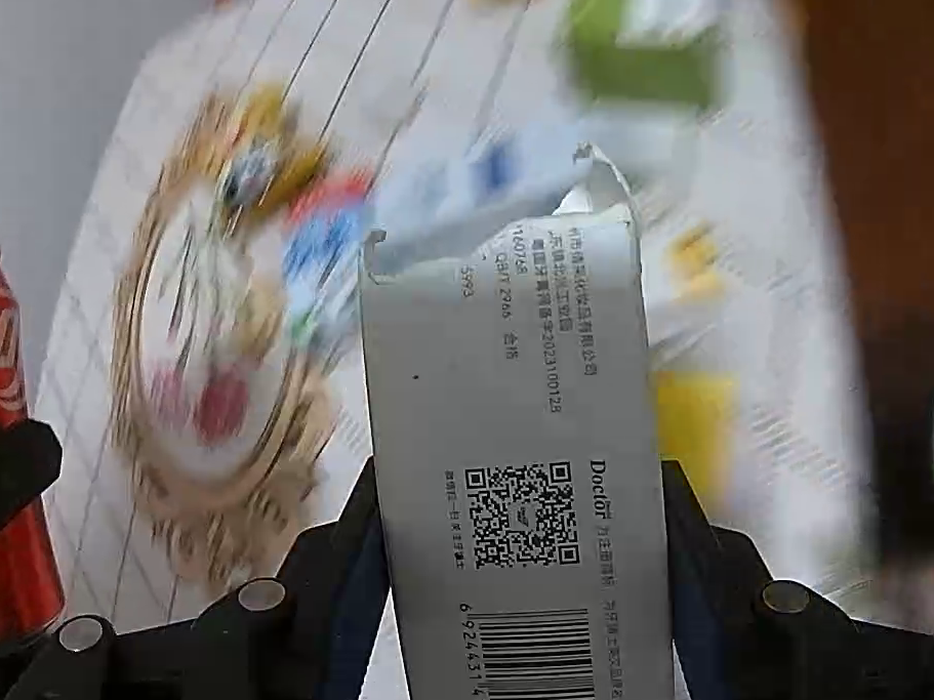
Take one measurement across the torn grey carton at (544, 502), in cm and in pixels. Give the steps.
Physical size: about 4.6 cm
Opposite edges: (382, 518), (660, 491)
Size in the image = sqrt((660 - 382)^2 + (518 - 491)^2) = 279 px
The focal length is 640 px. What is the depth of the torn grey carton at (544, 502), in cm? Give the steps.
Distance from the camera = focal length * physical size / size in the image = 640 * 4.6 / 279 = 10.6 cm
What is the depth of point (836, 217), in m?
0.672
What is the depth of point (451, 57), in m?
0.354
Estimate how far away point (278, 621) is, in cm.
7.0
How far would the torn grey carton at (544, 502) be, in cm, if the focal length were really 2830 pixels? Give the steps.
Distance from the camera = focal length * physical size / size in the image = 2830 * 4.6 / 279 = 46.7 cm
